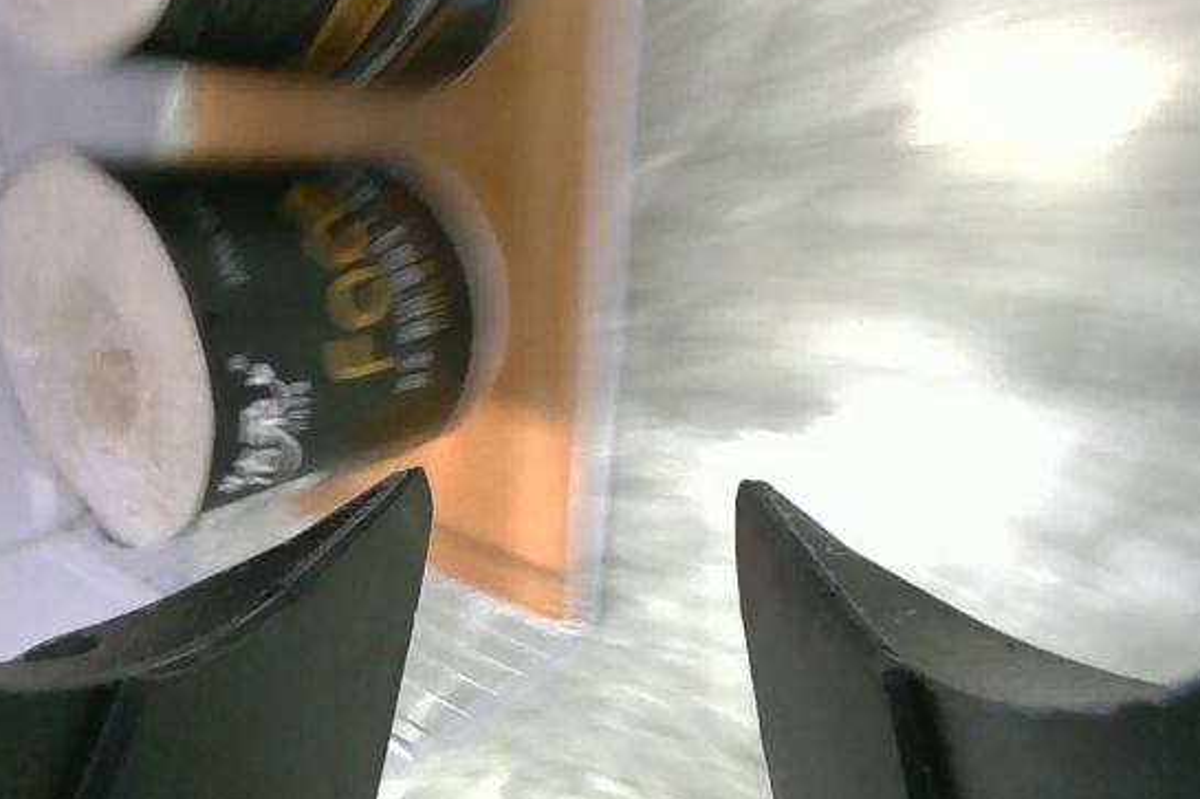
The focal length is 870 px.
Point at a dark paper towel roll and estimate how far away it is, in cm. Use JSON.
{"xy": [223, 337], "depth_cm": 19.1}
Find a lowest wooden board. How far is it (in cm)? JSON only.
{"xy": [531, 128], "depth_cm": 25.3}
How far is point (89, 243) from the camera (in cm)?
19.8
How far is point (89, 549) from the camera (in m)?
0.41
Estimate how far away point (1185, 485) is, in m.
0.19
